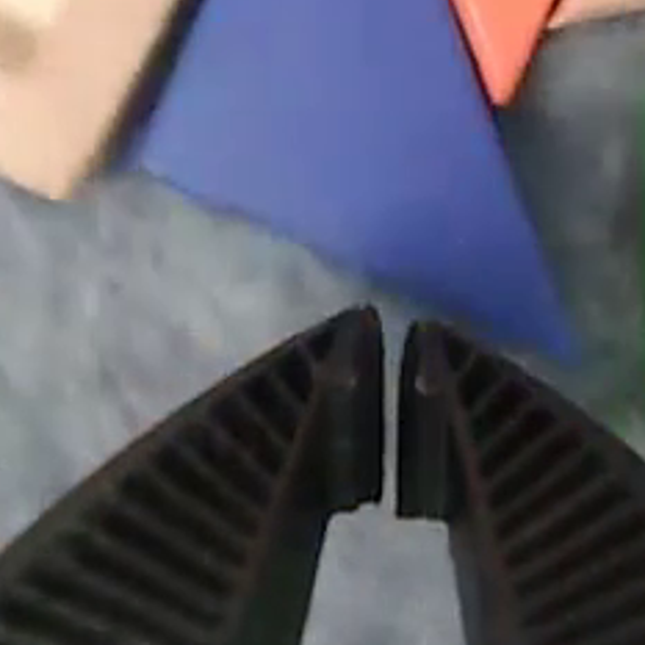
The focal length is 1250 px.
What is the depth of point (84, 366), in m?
0.14
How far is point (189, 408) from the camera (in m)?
0.11
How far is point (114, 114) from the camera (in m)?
0.12
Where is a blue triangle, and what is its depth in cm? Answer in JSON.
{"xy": [322, 112], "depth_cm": 12.4}
